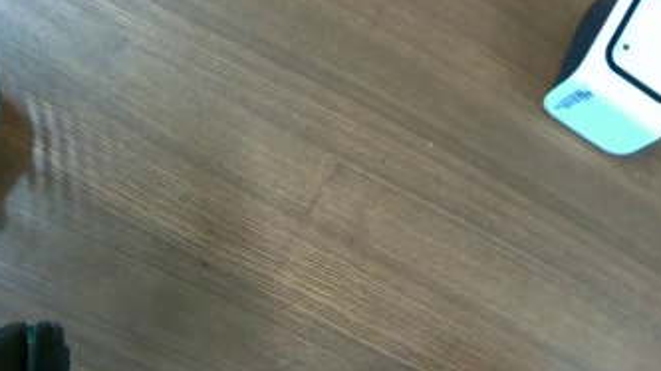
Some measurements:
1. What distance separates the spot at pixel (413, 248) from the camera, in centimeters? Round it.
~46 cm
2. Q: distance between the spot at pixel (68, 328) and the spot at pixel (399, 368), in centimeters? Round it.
~21 cm
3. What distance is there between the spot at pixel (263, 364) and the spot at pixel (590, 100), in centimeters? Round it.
~30 cm
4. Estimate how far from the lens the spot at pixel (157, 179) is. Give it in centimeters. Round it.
~42 cm
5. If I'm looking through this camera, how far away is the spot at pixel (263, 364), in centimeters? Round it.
~42 cm
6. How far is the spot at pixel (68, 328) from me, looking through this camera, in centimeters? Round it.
~39 cm
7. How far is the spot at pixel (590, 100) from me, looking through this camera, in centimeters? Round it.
~47 cm
